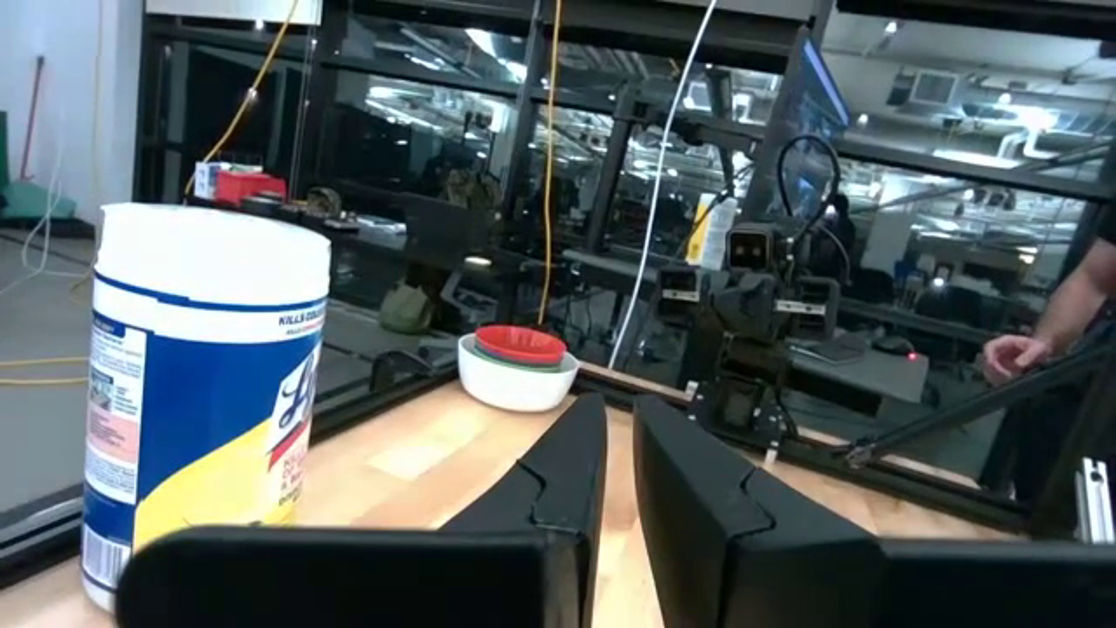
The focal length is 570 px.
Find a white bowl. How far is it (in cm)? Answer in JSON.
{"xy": [517, 389], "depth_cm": 67.9}
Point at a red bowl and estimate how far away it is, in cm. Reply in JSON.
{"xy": [513, 342], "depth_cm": 75.7}
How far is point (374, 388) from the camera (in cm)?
68.5
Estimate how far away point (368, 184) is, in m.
4.113
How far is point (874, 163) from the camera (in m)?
3.376
